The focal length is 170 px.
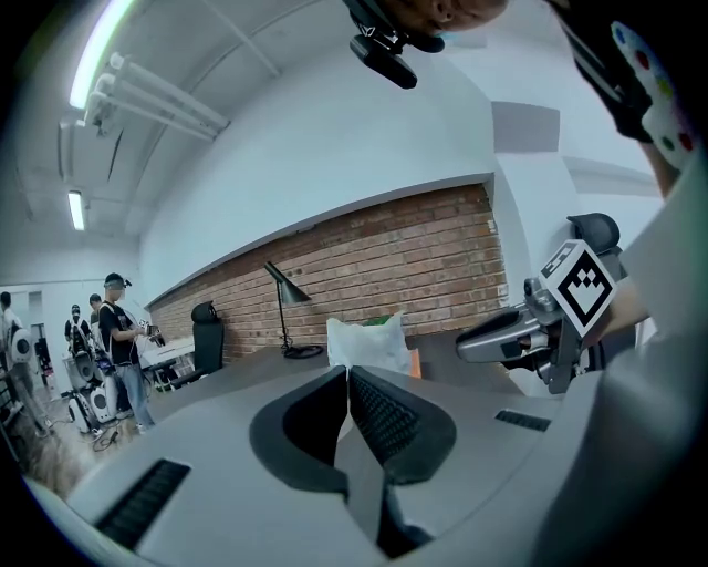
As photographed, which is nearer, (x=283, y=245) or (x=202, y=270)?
(x=283, y=245)

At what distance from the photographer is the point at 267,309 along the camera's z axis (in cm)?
107.8

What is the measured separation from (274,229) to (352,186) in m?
0.476

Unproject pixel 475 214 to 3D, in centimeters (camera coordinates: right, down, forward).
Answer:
(60.3, -33.9, 67.7)

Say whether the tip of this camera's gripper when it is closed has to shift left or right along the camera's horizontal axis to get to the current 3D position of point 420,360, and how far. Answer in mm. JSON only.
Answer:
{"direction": "right", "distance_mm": 246}

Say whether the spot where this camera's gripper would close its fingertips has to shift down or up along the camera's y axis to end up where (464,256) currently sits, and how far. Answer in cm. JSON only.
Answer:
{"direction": "up", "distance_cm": 18.2}

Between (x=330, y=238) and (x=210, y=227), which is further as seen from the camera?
(x=210, y=227)

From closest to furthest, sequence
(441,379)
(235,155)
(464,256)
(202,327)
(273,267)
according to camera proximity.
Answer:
1. (441,379)
2. (464,256)
3. (273,267)
4. (235,155)
5. (202,327)

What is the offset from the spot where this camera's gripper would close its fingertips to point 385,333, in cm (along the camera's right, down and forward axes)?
(2.0, -1.0, 2.6)

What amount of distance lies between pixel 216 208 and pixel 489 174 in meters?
1.747

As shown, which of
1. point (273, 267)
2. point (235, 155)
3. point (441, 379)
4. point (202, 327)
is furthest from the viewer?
point (202, 327)

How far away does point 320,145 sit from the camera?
74.3 centimetres

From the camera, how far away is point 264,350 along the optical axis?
0.998 metres

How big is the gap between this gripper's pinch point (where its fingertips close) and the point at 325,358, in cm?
72.5

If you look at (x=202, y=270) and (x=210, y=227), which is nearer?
(x=210, y=227)

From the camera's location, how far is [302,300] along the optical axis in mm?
806

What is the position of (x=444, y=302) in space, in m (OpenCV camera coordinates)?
(0.446, 0.096, 0.747)

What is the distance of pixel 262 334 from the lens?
111.0 cm

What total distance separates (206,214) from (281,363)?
135.3cm

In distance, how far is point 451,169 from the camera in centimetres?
57.5

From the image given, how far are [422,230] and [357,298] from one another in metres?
0.474

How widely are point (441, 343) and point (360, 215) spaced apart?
739 mm

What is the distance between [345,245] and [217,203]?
1.115 meters

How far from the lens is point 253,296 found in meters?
1.114

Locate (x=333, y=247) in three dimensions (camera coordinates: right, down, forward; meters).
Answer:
(-0.104, -0.197, 0.903)

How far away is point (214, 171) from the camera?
1.051 meters

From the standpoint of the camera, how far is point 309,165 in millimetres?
768
